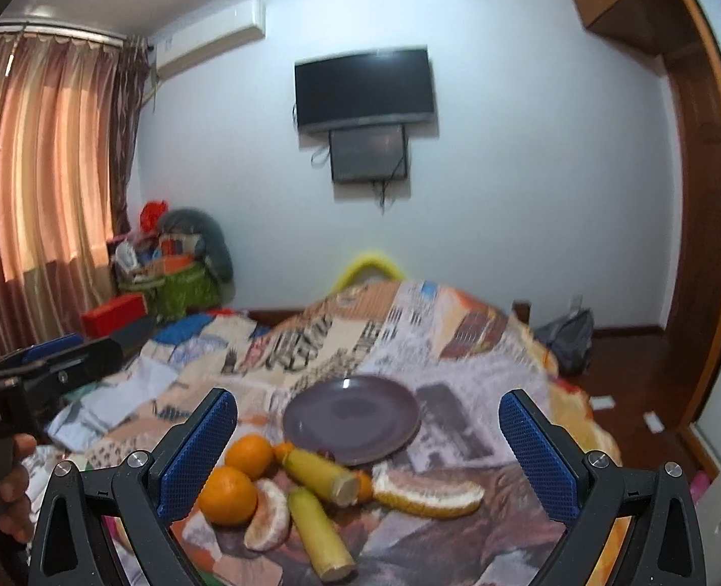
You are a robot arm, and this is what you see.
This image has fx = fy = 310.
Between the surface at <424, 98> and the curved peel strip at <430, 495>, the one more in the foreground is the curved peel strip at <430, 495>.
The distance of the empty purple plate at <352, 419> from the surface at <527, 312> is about 34.5 in.
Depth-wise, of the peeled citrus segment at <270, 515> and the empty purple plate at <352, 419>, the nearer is the peeled citrus segment.
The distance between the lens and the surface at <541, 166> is 55.6 in.
